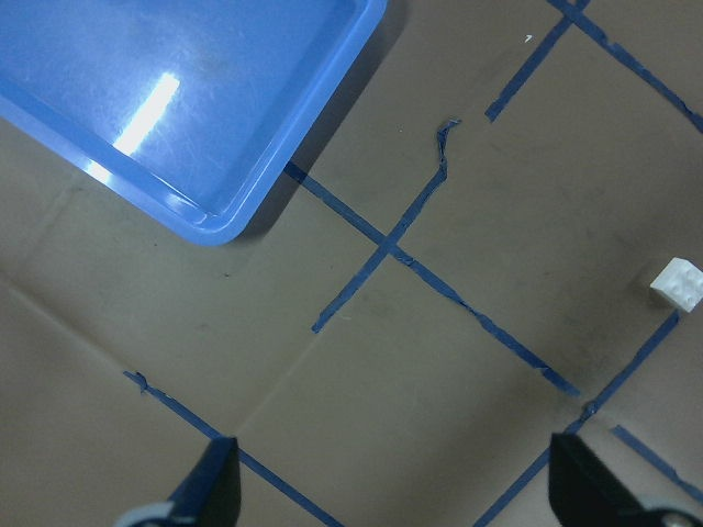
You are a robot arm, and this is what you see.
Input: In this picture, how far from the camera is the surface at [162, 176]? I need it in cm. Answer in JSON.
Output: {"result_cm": 44.0}
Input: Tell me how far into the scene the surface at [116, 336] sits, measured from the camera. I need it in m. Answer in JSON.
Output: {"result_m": 0.464}
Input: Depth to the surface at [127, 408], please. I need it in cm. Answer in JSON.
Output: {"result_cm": 47.4}
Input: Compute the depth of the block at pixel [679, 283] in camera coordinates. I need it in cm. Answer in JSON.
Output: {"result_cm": 41.7}
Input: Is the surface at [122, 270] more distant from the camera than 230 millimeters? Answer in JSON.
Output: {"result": true}
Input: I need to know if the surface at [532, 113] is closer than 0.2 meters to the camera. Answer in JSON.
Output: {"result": false}
